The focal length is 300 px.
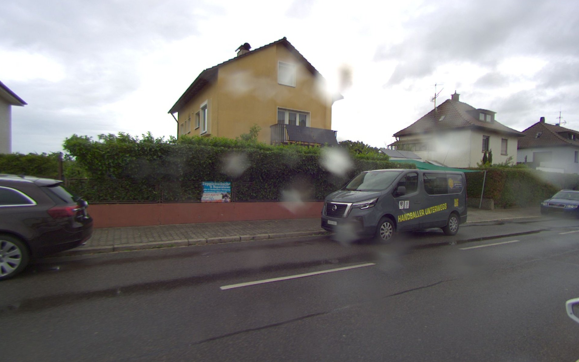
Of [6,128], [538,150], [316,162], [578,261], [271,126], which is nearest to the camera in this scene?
[578,261]

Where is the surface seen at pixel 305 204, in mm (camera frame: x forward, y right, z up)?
(11314, 599, -874)

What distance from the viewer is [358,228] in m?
7.36

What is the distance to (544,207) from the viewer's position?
16478 millimetres

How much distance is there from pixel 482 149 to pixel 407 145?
7.96 m

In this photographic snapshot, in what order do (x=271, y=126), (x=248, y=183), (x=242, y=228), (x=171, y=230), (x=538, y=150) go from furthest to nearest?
1. (x=538, y=150)
2. (x=271, y=126)
3. (x=248, y=183)
4. (x=242, y=228)
5. (x=171, y=230)

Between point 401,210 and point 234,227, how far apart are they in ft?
15.3

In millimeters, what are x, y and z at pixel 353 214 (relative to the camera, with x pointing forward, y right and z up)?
(7376, 1573, -790)

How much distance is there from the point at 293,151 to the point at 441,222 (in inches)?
206

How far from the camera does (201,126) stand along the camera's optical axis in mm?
18655

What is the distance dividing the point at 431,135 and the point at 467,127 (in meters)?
3.31

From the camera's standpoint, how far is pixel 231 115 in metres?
16.7

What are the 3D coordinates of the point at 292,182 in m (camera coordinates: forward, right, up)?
(11.19, 0.13, -0.07)

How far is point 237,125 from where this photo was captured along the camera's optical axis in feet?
55.2

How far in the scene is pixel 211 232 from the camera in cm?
787

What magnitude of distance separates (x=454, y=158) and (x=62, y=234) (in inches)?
1208

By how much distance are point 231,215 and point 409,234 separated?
5588mm

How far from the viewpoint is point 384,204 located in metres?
7.61

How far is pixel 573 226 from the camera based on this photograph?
11.4 metres

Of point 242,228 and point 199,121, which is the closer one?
point 242,228

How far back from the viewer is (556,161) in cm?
3903

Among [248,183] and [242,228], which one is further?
[248,183]

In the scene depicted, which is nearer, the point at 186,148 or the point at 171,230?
the point at 171,230
